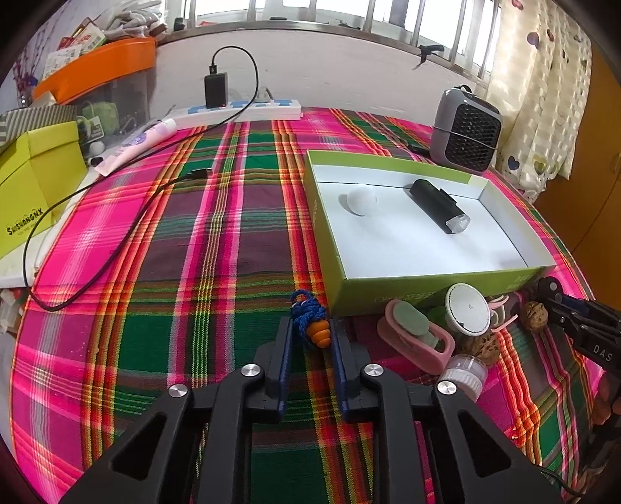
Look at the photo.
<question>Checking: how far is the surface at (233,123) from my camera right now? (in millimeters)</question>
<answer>About 342 mm.</answer>
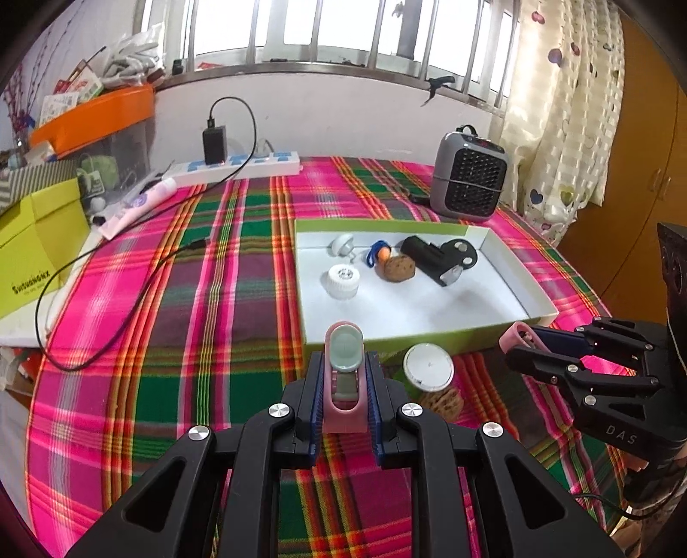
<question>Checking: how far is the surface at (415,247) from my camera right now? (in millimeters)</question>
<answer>About 264 mm.</answer>
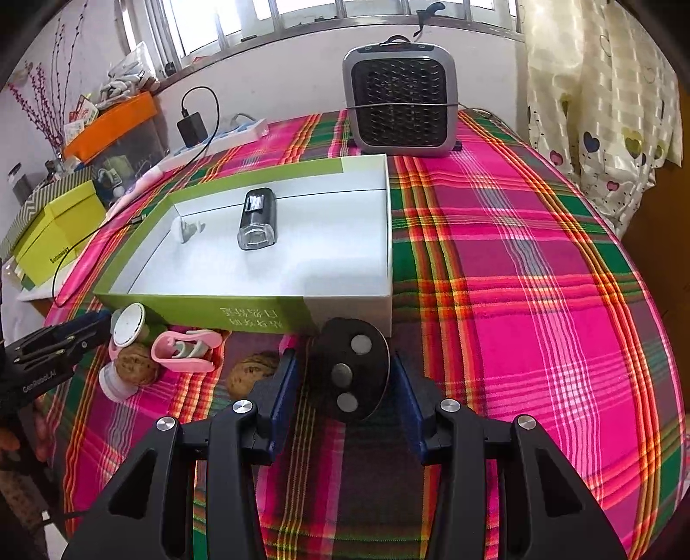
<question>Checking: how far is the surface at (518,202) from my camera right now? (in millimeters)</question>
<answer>About 195 mm.</answer>
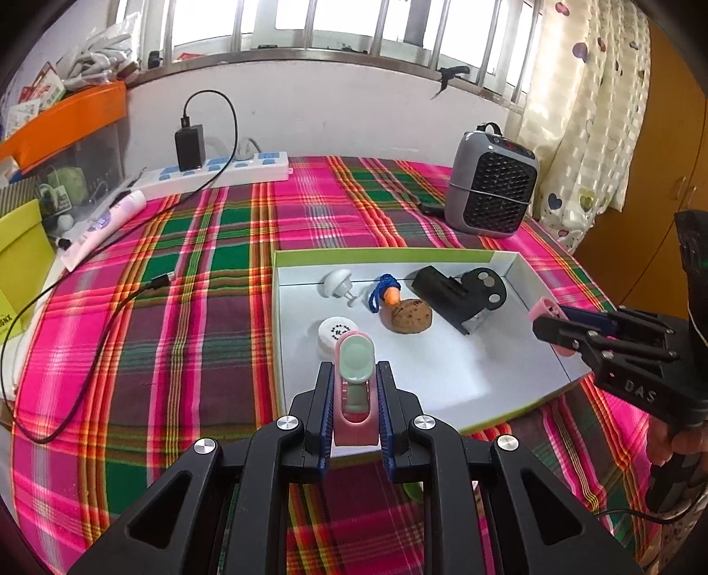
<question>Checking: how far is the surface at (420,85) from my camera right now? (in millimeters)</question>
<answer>About 443 mm.</answer>
